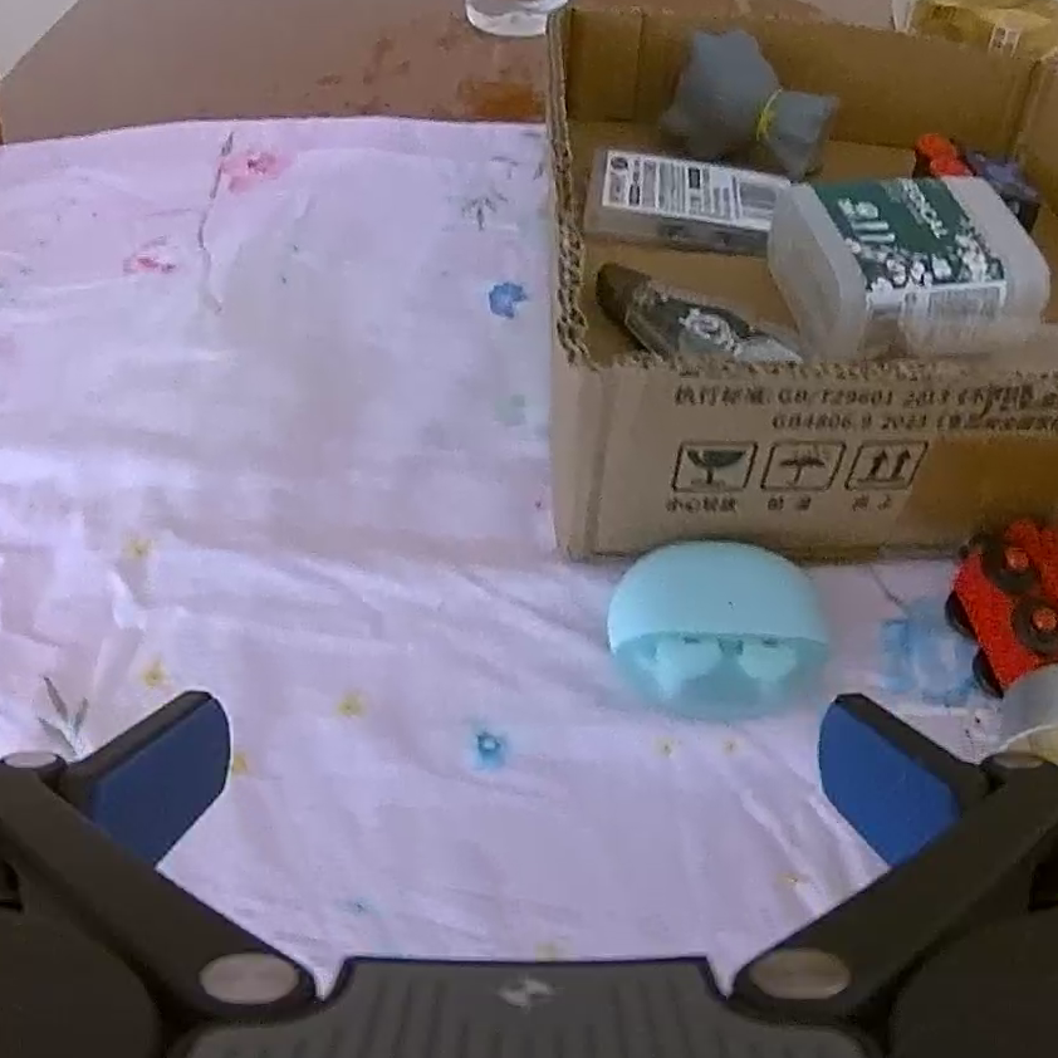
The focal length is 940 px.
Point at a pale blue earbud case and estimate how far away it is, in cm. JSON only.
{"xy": [719, 630], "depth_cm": 23.2}
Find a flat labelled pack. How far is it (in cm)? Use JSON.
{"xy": [680, 199], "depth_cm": 34.8}
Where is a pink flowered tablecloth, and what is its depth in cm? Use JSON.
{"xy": [157, 415], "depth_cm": 29.5}
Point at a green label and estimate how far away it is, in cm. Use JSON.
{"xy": [905, 263], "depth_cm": 27.5}
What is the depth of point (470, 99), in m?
0.453
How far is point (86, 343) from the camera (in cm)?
31.9
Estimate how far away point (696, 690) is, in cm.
23.2
